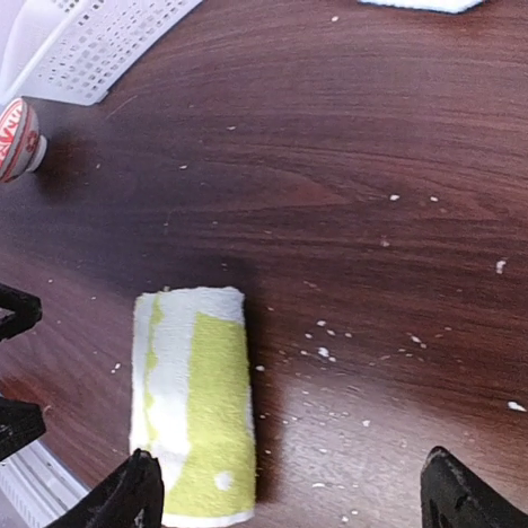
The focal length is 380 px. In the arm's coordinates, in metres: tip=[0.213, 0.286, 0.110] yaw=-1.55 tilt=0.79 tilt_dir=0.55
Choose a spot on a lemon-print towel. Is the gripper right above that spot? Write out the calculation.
Lemon-print towel: pixel (191, 372)
Spot straight below the gripper: (381, 417)
Gap right in the image ≈ -0.084 m
Gap up in the image ≈ 0.026 m
Image right, in the arm's axes = (cos(yaw), sin(yaw)) = (cos(-1.55), sin(-1.55)) = (0.021, -1.000)
Image up, in the arm's axes = (-sin(yaw), cos(yaw)) = (1.000, 0.021)
Move = gap right × image right + gap up × image up = -0.084 × (0.021, -1.000) + 0.026 × (1.000, 0.021) = (0.024, 0.085) m
New position = tip + move = (0.213, 0.286) + (0.024, 0.085) = (0.237, 0.371) m
Distance to move = √(0.024² + 0.085²) = 0.088 m
Lined up (within 0.02 m)? 0.088 ≥ 0.02, so no
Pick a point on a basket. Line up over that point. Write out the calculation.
Basket: pixel (70, 47)
Spot straight below the gripper: (381, 417)
Gap right in the image ≈ -0.217 m
Gap up in the image ≈ 0.292 m
Image right, in the arm's axes = (cos(yaw), sin(yaw)) = (cos(-1.55), sin(-1.55)) = (0.021, -1.000)
Image up, in the arm's axes = (-sin(yaw), cos(yaw)) = (1.000, 0.021)
Move = gap right × image right + gap up × image up = -0.217 × (0.021, -1.000) + 0.292 × (1.000, 0.021) = (0.287, 0.223) m
New position = tip + move = (0.213, 0.286) + (0.287, 0.223) = (0.500, 0.509) m
Distance to move = √(0.287² + 0.223²) = 0.363 m
Already lined up (within 0.02 m)? 0.363 ≥ 0.02, so no
